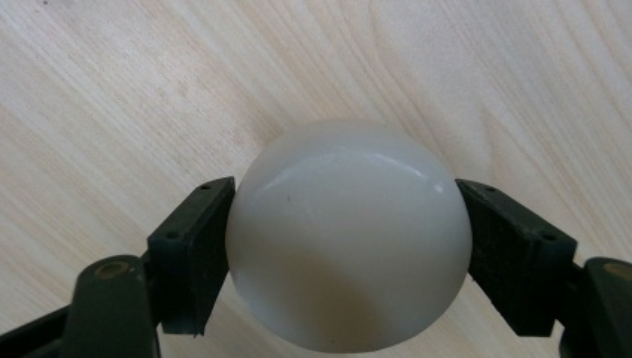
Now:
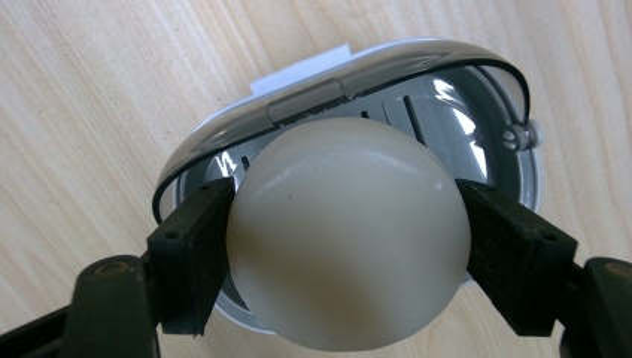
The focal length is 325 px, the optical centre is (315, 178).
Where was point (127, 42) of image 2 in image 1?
out of view
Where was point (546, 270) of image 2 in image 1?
on the gripper
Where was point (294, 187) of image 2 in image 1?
moved
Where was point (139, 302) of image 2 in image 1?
on the gripper
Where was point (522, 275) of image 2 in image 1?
on the gripper
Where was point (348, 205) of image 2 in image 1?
moved
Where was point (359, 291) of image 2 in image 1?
moved
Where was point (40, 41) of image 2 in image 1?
out of view
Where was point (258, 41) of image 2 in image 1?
out of view
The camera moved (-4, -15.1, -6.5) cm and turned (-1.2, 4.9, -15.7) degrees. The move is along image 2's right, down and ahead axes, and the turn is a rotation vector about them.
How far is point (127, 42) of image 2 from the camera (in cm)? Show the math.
In image 1: out of view, so can't triangulate
Depth by eye ~ 13.9 cm
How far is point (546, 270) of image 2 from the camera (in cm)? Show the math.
In image 1: it moves with the camera, so can't triangulate
Depth by eye ~ 6.7 cm
